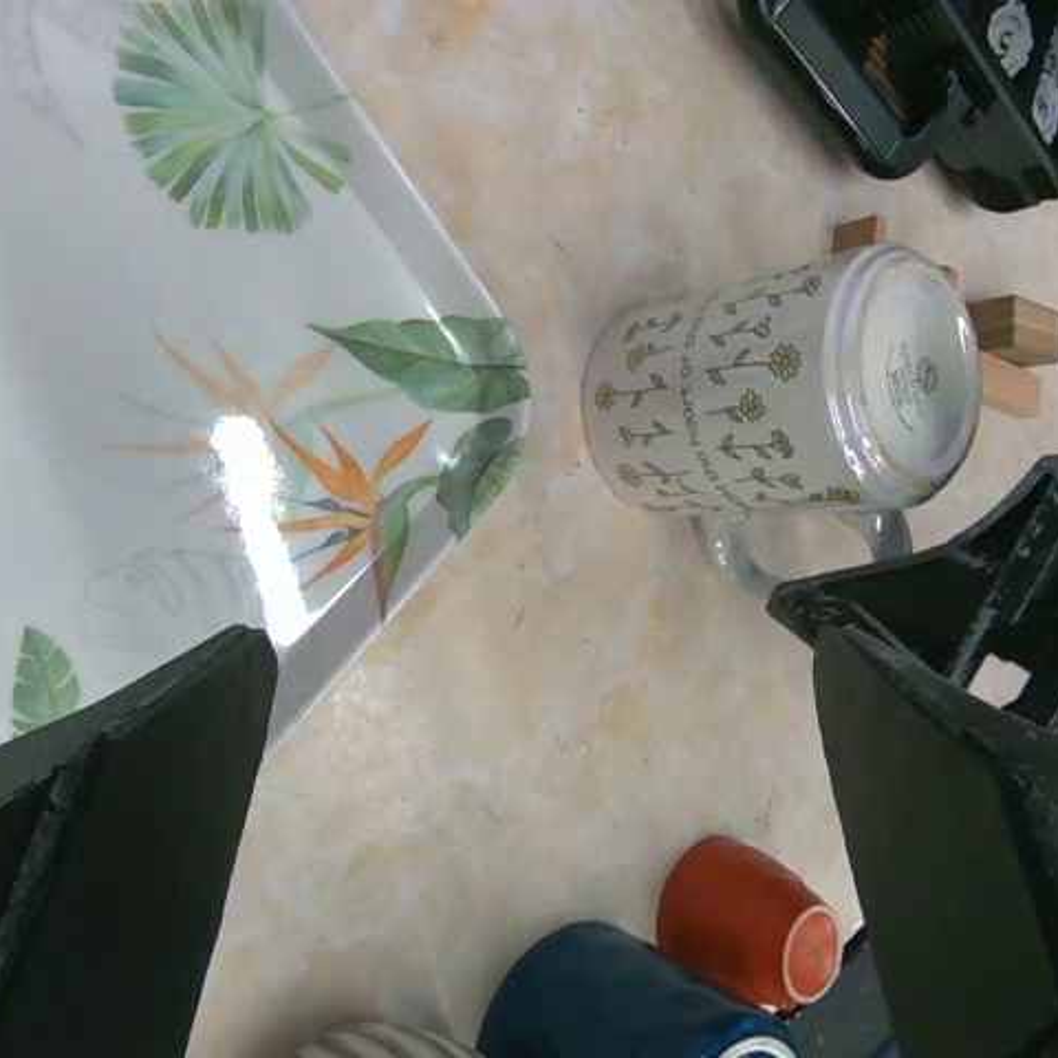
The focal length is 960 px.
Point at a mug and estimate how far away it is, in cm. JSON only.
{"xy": [781, 391], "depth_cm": 30.0}
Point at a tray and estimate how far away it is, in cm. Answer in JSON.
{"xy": [34, 276], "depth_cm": 25.1}
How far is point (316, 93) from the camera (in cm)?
29.5
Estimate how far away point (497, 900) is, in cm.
34.9
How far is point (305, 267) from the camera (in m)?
0.30
